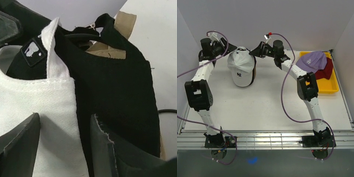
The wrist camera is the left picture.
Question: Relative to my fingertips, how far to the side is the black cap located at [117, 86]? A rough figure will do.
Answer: 4 cm right, roughly.

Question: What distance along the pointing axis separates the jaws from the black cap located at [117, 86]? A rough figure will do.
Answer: The black cap located at [117, 86]: 2 cm.

